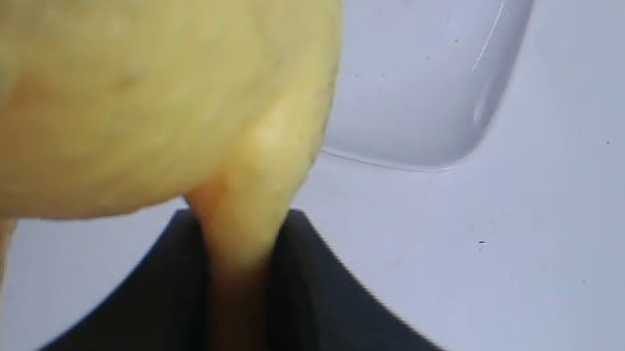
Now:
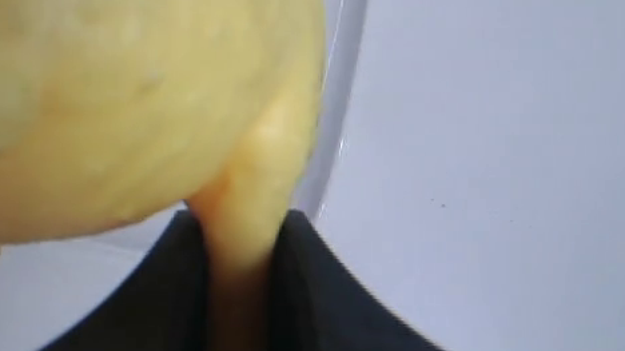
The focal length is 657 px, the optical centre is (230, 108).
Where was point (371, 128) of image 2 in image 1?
[540, 61]
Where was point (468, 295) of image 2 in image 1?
[624, 229]
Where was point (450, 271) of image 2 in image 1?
[609, 204]
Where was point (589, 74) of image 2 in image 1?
out of view
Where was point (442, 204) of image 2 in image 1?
[606, 141]
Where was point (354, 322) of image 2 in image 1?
on the gripper
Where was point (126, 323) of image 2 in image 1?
on the gripper
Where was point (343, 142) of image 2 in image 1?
[511, 70]
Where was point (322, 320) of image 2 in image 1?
on the gripper
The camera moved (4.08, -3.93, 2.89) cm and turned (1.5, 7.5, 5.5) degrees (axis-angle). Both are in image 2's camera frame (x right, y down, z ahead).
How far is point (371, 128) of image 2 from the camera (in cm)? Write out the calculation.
Match in image 1: (540, 61)
Lens distortion: small
Without the rotation = (540, 61) rotated by (-1.5, -7.5, -5.5) degrees = (435, 56)
Disparity in y = 56 − 128 = -72 px
Pixels from centre = 56 − 108 = -52 px
Depth = (focal length × move down − pixels from centre × move ahead) / disparity = (657 × (-3.93) − (-52) × 2.89) / (-72) = (-2582.01 − (-150.28)) / (-72) = -2431.73 / (-72) = 33.8 cm
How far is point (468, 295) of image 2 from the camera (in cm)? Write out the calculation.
Match in image 1: (624, 229)
Lens distortion: small
Without the rotation = (624, 229) rotated by (-1.5, -7.5, -5.5) degrees = (526, 206)
Disparity in y = 206 − 295 = -89 px
Pixels from centre = 206 − 108 = 98 px
Depth = (focal length × move down − pixels from centre × move ahead) / disparity = (657 × (-3.93) − 98 × 2.89) / (-89) = (-2582.01 − 283.22) / (-89) = -2865.23 / (-89) = 32.2 cm
